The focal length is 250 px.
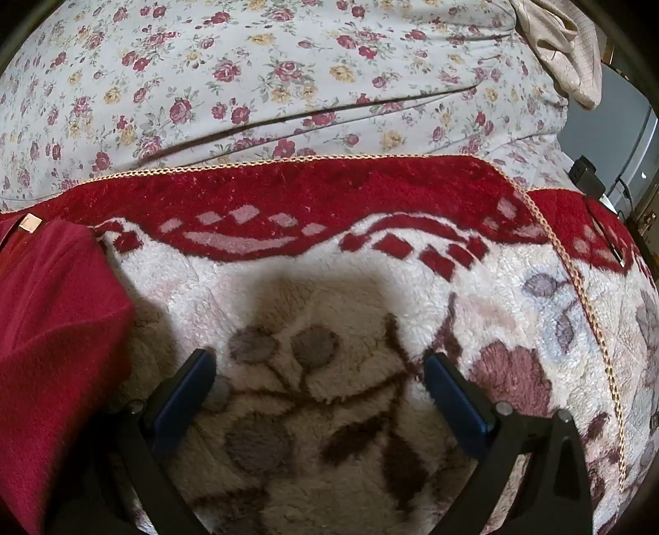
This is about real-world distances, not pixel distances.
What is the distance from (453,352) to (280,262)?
4.44 inches

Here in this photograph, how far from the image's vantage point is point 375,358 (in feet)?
0.36

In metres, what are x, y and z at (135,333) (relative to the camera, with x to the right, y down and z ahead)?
(-0.093, 0.027, 0.102)

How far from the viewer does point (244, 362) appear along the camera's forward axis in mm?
107

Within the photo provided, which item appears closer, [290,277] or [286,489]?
[286,489]

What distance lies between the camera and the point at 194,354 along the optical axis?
0.309ft

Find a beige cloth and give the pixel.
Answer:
[569,50]

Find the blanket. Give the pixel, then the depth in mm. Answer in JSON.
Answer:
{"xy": [330, 296], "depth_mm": 137}

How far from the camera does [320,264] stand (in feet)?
0.51

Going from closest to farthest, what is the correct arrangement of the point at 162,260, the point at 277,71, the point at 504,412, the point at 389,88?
1. the point at 504,412
2. the point at 162,260
3. the point at 277,71
4. the point at 389,88

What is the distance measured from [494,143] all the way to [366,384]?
36.0cm

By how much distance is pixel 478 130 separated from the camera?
238mm

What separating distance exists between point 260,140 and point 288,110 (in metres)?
0.04

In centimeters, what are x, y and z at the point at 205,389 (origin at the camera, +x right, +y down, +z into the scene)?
(-4.7, 4.5, 9.0)

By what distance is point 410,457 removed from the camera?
0.252ft

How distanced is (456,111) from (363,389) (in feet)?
1.06

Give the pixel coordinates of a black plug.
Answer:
(585, 173)

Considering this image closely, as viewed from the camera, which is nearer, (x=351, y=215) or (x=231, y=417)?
(x=231, y=417)

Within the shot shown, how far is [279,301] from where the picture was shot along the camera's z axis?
134 millimetres

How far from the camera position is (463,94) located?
21.4 centimetres
